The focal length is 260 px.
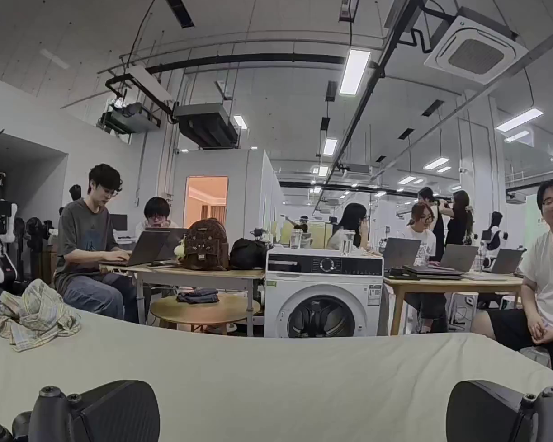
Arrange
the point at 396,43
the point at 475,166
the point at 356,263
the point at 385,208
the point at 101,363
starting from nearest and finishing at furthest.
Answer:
the point at 101,363, the point at 356,263, the point at 396,43, the point at 475,166, the point at 385,208

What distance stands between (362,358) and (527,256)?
3.670 ft

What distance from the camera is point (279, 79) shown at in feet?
20.320

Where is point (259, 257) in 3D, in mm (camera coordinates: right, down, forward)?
(-94, 197, 1379)

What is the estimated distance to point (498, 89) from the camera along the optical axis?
4316mm

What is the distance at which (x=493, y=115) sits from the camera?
4.903 m

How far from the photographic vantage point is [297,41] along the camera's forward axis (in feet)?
12.311

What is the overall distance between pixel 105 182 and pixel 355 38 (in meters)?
4.290

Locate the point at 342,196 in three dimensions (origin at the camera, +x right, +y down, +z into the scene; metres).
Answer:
(2.069, -0.814, 8.016)

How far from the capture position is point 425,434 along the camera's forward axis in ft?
0.936

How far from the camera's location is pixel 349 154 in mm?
8347

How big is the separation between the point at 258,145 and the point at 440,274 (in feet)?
24.636

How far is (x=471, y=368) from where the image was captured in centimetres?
49.0

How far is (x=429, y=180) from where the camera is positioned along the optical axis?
7370mm

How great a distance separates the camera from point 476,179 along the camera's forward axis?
4991mm

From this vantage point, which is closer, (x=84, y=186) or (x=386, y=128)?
(x=84, y=186)

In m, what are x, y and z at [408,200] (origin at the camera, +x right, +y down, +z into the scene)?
(4.245, -0.772, 7.658)

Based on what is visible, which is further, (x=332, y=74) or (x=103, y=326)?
(x=332, y=74)

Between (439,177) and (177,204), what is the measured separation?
770.6cm

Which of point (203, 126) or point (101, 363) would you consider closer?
point (101, 363)

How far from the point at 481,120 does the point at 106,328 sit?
25.884 feet

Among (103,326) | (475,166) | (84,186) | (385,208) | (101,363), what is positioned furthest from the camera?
(385,208)

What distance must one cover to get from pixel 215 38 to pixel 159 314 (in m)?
4.687
